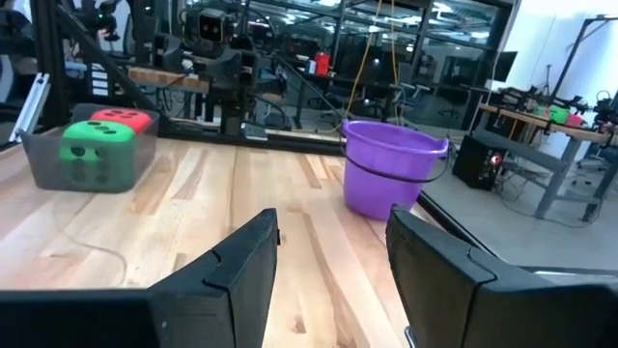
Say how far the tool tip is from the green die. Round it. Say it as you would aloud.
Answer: forty-three centimetres
